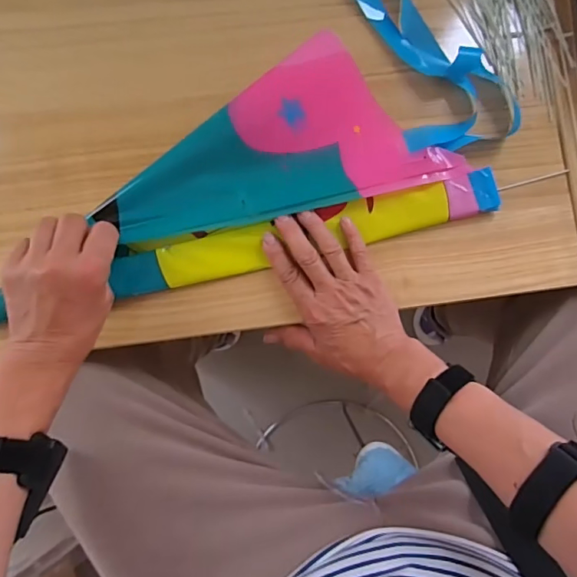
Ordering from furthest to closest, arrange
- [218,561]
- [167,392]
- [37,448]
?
[167,392], [218,561], [37,448]

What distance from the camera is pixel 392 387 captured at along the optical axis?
0.412 metres

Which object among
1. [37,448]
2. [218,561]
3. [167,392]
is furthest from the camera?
[167,392]

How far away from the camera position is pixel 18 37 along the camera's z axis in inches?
18.85

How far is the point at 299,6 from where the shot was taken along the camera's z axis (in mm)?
477

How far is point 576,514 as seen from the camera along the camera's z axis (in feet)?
0.982

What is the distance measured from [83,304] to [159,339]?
0.082 meters

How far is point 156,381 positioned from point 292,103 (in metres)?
0.313

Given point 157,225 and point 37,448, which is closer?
point 37,448

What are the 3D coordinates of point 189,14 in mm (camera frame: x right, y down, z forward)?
(-102, -288, 480)

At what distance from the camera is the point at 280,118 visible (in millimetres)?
444

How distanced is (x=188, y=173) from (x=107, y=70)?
0.146 m

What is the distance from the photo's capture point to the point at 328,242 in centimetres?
44.1

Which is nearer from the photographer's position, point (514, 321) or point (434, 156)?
point (434, 156)

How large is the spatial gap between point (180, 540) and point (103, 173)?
0.347m

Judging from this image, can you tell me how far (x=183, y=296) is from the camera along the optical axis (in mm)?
462

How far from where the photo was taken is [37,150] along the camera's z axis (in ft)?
1.557

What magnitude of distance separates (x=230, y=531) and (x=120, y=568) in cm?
9.6

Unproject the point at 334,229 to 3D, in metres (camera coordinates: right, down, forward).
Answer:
(0.047, -0.060, 0.463)

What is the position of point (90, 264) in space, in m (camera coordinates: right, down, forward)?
(-0.158, -0.022, 0.396)

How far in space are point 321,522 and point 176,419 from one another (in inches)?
6.48

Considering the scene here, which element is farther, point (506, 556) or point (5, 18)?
point (5, 18)

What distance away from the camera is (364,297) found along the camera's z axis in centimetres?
44.1
